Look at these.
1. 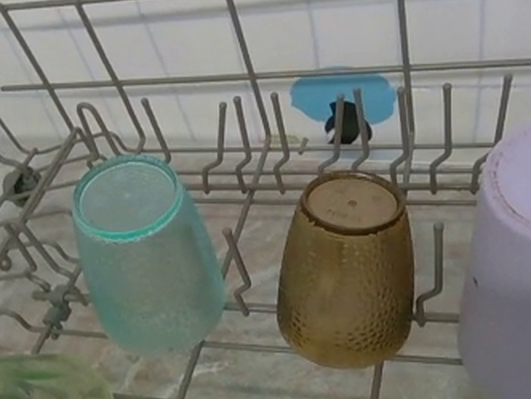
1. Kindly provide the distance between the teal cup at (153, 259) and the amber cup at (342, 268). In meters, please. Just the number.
0.092
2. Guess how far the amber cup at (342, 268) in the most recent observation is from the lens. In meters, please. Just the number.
0.282
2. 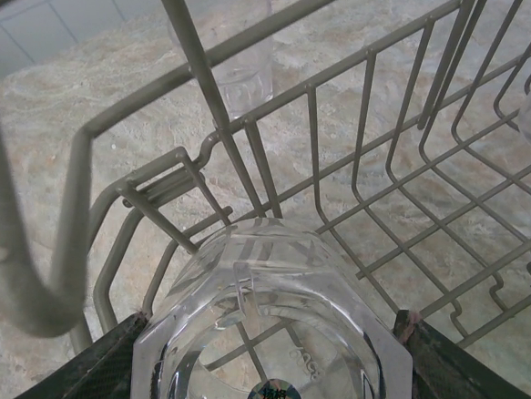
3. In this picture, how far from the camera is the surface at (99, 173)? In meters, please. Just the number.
0.337
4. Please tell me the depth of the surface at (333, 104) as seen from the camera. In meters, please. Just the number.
0.336
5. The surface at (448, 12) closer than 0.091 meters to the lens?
no
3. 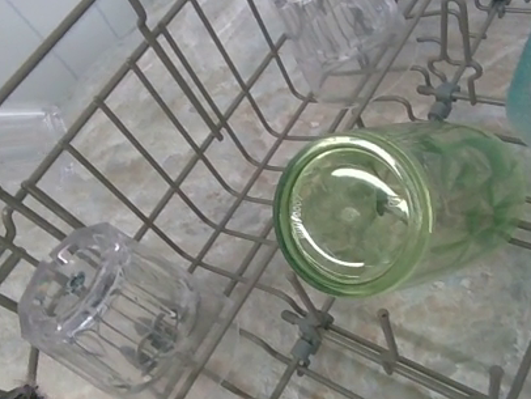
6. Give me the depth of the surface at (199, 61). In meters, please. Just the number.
0.565
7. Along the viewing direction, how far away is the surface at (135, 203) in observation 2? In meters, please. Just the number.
0.142
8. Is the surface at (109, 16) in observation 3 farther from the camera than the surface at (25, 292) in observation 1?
yes
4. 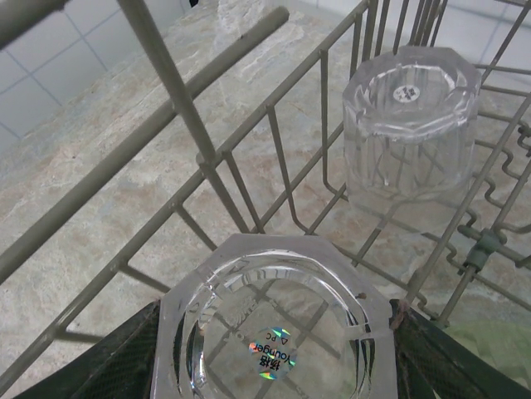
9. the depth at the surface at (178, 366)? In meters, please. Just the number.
0.084
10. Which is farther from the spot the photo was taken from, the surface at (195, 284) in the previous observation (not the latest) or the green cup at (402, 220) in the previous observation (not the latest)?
surface at (195, 284) in the previous observation (not the latest)
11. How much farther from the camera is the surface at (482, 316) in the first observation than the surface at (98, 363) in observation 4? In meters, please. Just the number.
0.199
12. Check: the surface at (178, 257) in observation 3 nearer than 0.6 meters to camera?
yes
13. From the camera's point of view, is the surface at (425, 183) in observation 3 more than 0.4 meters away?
no
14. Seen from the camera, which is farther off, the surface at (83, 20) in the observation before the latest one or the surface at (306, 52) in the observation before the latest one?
surface at (83, 20) in the observation before the latest one
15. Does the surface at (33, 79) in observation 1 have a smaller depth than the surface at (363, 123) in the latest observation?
no
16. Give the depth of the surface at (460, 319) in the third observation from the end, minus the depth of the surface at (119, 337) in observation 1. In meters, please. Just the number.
-0.110
